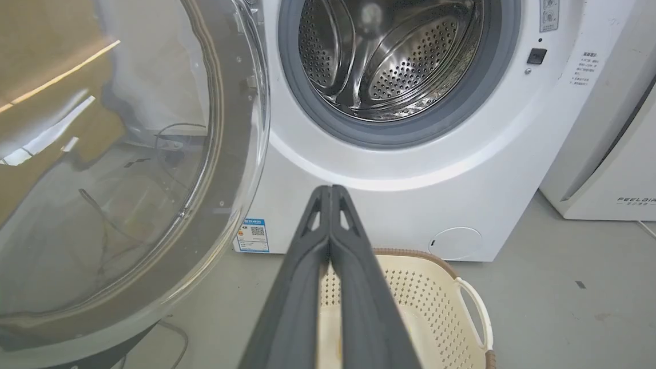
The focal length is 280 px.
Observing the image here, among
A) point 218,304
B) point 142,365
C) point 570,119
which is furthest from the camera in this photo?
point 218,304

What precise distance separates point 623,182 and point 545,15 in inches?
24.71

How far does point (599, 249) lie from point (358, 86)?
0.802m

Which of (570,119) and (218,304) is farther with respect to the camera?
(218,304)

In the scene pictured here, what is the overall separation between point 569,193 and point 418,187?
59.0 centimetres

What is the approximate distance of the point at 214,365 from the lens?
0.506 m

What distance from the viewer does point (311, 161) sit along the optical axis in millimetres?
515

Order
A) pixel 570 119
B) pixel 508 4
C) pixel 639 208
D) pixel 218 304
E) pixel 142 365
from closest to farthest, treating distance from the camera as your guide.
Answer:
pixel 508 4
pixel 570 119
pixel 142 365
pixel 218 304
pixel 639 208

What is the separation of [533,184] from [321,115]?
0.414m

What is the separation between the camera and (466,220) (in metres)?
0.566

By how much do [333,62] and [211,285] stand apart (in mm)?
642

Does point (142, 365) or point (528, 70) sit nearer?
point (528, 70)

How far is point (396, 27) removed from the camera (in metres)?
0.694

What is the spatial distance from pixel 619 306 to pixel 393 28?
846 mm

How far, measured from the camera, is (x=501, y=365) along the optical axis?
1.629 ft

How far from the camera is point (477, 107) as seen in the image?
43.8 centimetres

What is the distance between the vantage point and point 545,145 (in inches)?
17.75

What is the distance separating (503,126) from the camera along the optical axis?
45.4cm

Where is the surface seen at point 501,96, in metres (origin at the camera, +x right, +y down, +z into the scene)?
(0.276, -0.139, 0.427)

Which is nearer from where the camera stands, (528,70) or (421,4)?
(528,70)

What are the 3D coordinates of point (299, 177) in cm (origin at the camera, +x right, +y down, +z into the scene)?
(-5.3, -1.4, 51.8)

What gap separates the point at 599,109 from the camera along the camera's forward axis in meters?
0.658

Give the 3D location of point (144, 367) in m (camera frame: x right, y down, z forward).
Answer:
(-0.328, 0.329, 0.499)
